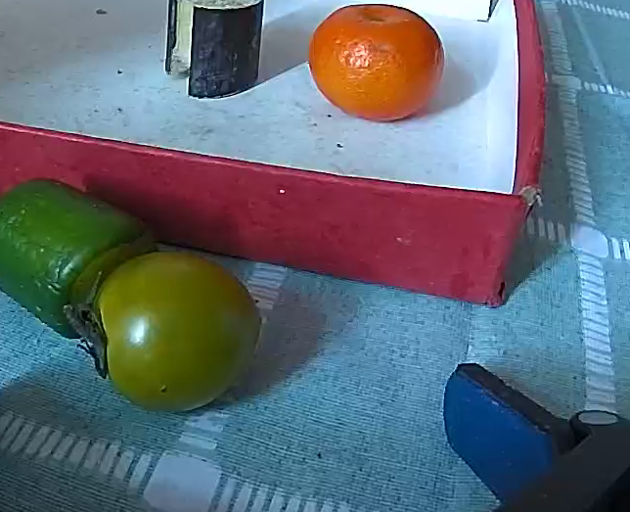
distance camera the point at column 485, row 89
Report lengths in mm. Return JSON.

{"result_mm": 267}

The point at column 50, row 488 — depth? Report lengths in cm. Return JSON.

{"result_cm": 13.5}

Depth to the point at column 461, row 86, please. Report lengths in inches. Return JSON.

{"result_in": 10.6}

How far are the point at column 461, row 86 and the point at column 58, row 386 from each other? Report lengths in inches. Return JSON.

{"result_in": 7.3}

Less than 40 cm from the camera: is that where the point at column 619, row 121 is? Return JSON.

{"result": true}

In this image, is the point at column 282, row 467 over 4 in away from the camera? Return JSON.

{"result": true}

